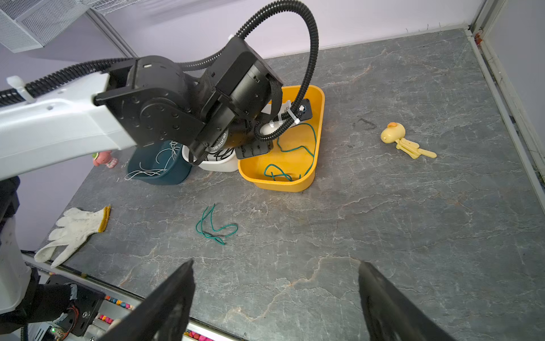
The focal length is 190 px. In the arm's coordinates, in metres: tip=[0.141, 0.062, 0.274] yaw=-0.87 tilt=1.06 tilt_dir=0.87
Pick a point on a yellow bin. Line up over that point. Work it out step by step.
Yellow bin: pixel (294, 161)
Where the gripper would land: (320, 287)
Offset right in the picture ≈ -0.026 m
Offset up in the picture ≈ 0.230 m
Picture right, in the arm's axes = (cos(yaw), sin(yaw)) = (cos(-0.87), sin(-0.87)) = (0.645, -0.764)
Picture up, in the arm's axes = (-sin(yaw), cos(yaw)) = (0.764, 0.645)
Move = offset right * picture right + offset up * picture up = -0.026 * (0.645, -0.764) + 0.230 * (0.764, 0.645) = (0.159, 0.168) m
New position = tip + move = (0.141, 0.062) + (0.159, 0.168) = (0.300, 0.230) m
Length of the move = sqrt(0.159^2 + 0.168^2) = 0.231 m
Lined up to begin with (within 0.02 m)? 0.231 >= 0.02, so no
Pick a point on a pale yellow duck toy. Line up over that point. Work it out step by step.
Pale yellow duck toy: pixel (392, 134)
Where the gripper would land: (320, 287)
Offset right in the picture ≈ 0.171 m
Offset up in the picture ≈ 0.232 m
Picture right, in the arm's axes = (cos(yaw), sin(yaw)) = (cos(-0.87), sin(-0.87)) = (0.645, -0.764)
Picture up, in the arm's axes = (-sin(yaw), cos(yaw)) = (0.764, 0.645)
Move = offset right * picture right + offset up * picture up = 0.171 * (0.645, -0.764) + 0.232 * (0.764, 0.645) = (0.288, 0.019) m
New position = tip + move = (0.141, 0.062) + (0.288, 0.019) = (0.429, 0.081) m
Length of the move = sqrt(0.288^2 + 0.019^2) = 0.289 m
Lined up to begin with (within 0.02 m)? 0.289 >= 0.02, so no
